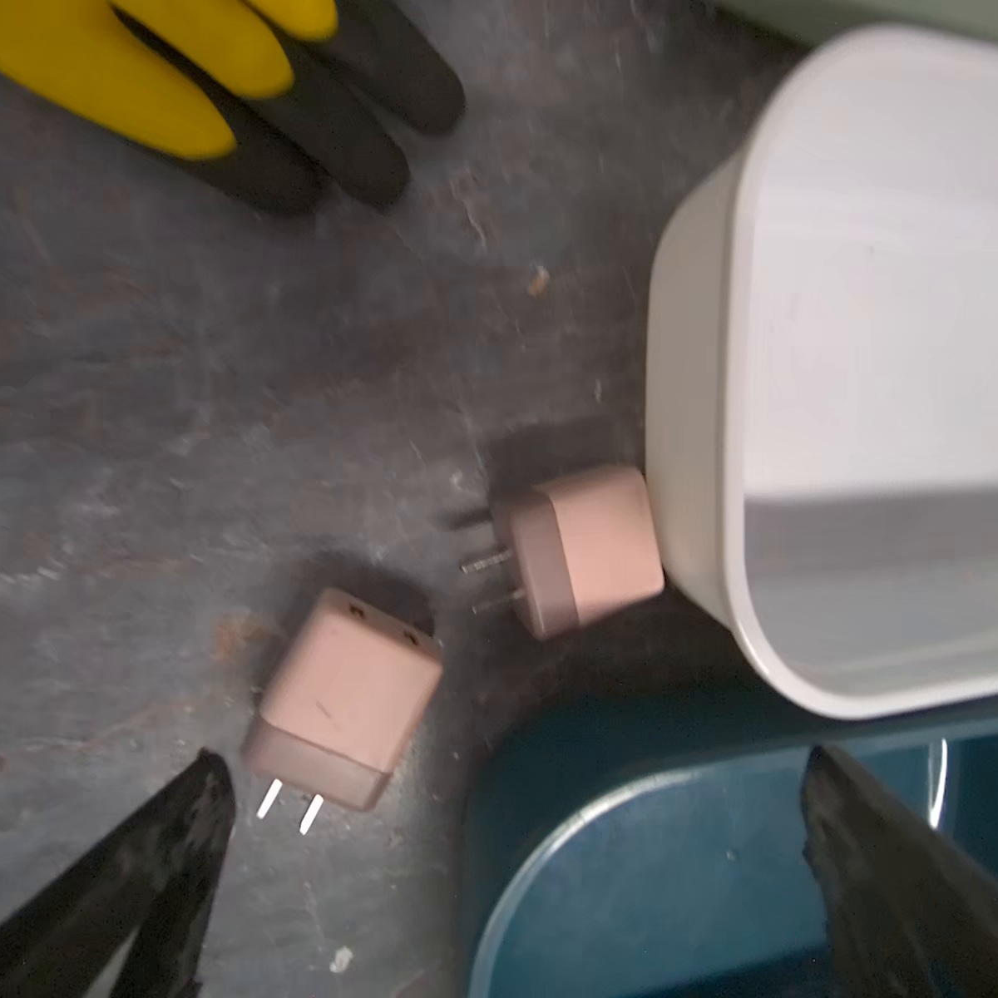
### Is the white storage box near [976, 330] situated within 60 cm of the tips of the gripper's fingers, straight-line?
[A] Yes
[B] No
A

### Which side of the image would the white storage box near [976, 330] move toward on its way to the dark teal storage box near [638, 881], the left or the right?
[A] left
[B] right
A

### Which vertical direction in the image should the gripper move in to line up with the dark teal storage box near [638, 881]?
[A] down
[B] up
A

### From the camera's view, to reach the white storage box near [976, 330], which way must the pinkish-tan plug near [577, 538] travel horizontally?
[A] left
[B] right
B

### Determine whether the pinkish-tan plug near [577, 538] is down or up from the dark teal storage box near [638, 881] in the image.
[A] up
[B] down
A

